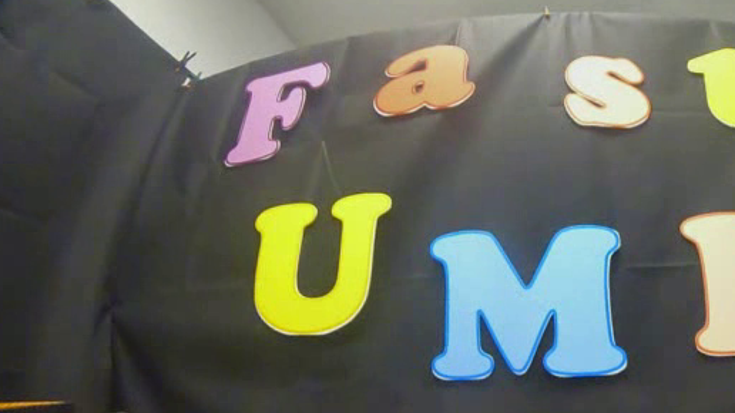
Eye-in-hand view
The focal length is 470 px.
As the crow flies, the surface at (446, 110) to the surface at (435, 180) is 20cm.
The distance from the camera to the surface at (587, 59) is 94cm.
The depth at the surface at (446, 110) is 99cm.
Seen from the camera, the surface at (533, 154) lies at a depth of 85cm.
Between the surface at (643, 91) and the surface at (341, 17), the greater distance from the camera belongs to the surface at (341, 17).
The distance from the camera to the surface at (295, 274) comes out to 94cm.
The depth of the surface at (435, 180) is 90cm.
